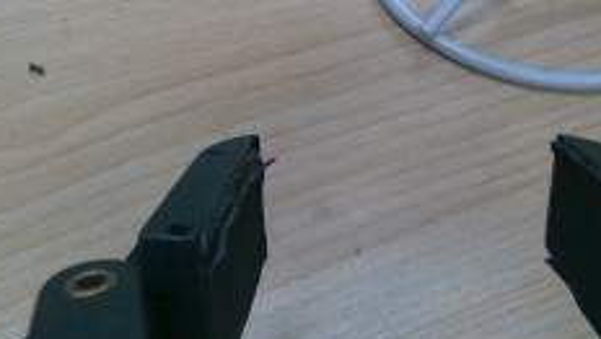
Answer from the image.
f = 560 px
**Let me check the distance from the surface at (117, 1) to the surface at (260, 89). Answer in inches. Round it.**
About 3in apart.

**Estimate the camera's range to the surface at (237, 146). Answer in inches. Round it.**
Somewhere near 4in.

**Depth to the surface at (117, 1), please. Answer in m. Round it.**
The depth is 0.21m.

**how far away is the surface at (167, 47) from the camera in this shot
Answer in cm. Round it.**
20cm, roughly.

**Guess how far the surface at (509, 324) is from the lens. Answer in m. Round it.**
Approximately 0.14m.

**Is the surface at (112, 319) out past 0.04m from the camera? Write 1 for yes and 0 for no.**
1

